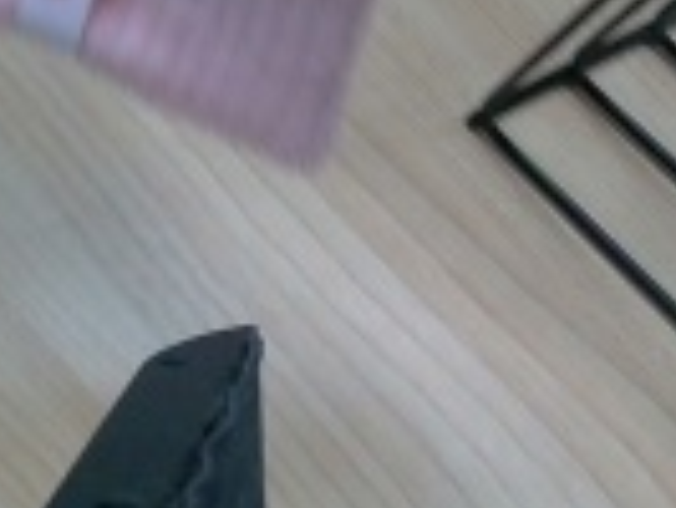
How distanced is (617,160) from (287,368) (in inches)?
4.17

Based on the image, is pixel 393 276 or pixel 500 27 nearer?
pixel 393 276

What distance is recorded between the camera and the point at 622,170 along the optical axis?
0.287 metres

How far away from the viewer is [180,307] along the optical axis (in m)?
0.261

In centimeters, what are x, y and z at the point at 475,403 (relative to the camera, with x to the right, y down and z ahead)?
(3.1, 3.4, 24.5)

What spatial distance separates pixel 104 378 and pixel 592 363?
0.363 ft

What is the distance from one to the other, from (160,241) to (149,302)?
0.018 m

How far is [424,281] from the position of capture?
26.5 cm

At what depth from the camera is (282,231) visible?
275mm

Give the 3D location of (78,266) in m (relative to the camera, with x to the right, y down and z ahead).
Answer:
(-0.061, 0.003, 0.269)

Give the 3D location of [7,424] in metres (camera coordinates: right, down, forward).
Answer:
(-0.071, 0.037, 0.243)

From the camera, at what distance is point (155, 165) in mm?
289

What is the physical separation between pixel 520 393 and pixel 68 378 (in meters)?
0.101

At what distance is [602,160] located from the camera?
0.289 meters

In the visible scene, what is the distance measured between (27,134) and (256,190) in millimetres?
62

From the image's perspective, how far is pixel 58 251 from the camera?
0.271 meters

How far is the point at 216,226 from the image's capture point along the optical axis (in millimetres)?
276

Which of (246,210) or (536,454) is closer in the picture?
(536,454)

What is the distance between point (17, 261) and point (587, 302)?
0.446 ft

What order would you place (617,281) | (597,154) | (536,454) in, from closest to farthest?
1. (536,454)
2. (617,281)
3. (597,154)

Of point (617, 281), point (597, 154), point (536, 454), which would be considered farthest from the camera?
point (597, 154)

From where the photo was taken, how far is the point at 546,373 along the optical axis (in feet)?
0.819

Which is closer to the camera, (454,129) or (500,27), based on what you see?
(454,129)
